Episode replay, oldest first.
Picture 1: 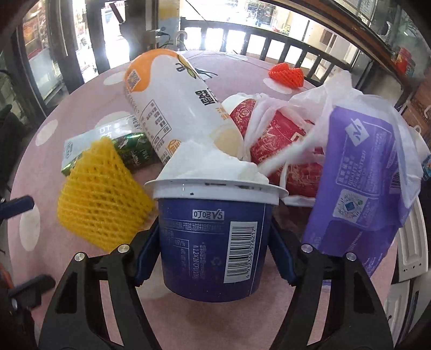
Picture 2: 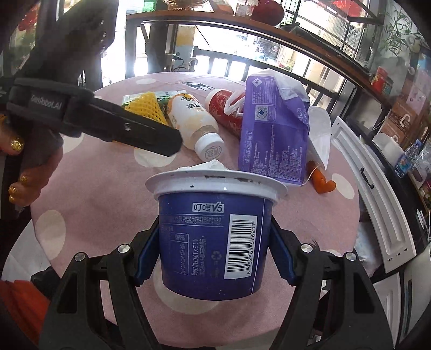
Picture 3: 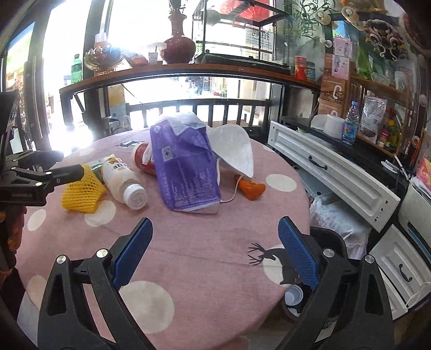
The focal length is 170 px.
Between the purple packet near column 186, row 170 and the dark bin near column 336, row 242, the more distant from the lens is the dark bin.
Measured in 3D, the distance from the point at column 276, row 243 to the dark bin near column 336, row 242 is 13.9 inches.
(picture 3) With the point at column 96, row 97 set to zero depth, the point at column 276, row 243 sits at -23.3 inches.
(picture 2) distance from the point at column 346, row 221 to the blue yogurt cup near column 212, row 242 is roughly 10.7 inches
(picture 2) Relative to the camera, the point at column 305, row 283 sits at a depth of 1.9 inches.
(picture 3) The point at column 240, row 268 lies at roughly 7.0 inches from the camera.
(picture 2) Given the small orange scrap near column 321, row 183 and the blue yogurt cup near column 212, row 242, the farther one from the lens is the small orange scrap.
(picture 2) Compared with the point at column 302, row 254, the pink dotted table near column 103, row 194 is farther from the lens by 4.3 inches.
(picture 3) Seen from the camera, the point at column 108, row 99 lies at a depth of 38.2 inches.
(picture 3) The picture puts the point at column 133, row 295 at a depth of 5.2 inches.
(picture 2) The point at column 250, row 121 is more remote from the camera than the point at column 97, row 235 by 3.2 inches.
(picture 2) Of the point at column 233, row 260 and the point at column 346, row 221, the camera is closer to the point at column 233, row 260.
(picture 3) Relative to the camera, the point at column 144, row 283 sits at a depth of 5.9 inches.
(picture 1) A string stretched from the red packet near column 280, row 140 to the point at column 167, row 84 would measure 3.7 inches.
